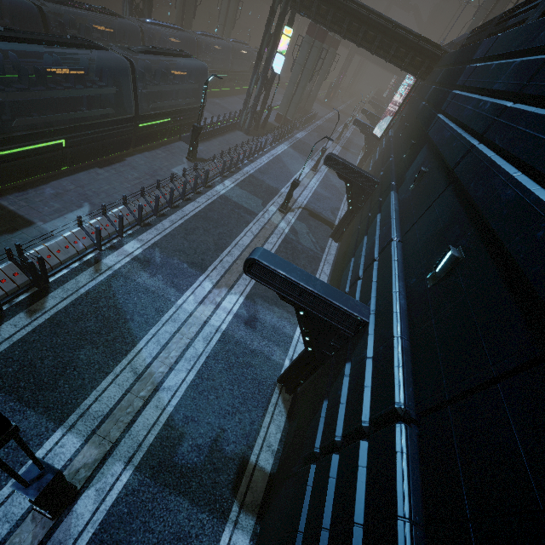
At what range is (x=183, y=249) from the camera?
1334 cm

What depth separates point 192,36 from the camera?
92.1 feet

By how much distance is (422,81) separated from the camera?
72.9 ft

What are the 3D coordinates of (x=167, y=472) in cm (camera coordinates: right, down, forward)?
(-284, 540, 736)

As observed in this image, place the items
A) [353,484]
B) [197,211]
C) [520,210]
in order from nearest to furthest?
[520,210], [353,484], [197,211]

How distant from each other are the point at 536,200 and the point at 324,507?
5.93 metres

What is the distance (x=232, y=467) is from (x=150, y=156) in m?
18.2

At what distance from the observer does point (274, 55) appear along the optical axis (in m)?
23.2

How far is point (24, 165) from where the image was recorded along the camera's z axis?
39.7 feet

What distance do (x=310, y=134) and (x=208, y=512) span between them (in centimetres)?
4027

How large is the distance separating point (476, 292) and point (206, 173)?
16177 mm

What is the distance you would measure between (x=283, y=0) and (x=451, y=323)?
1081 inches

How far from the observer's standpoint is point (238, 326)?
37.6 feet

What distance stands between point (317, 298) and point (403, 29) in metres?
24.3

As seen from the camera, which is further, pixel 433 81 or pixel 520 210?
pixel 433 81

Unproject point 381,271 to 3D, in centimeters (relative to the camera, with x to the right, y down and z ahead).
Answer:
(330, -4, 821)

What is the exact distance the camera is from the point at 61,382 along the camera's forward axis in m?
7.84

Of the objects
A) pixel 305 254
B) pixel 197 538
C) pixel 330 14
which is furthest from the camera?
pixel 330 14

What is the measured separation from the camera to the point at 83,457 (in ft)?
22.7

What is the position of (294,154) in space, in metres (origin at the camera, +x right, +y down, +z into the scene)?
(2.33, -12.63, 29.19)

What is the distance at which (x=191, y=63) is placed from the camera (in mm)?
21156

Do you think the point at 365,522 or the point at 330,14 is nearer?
the point at 365,522
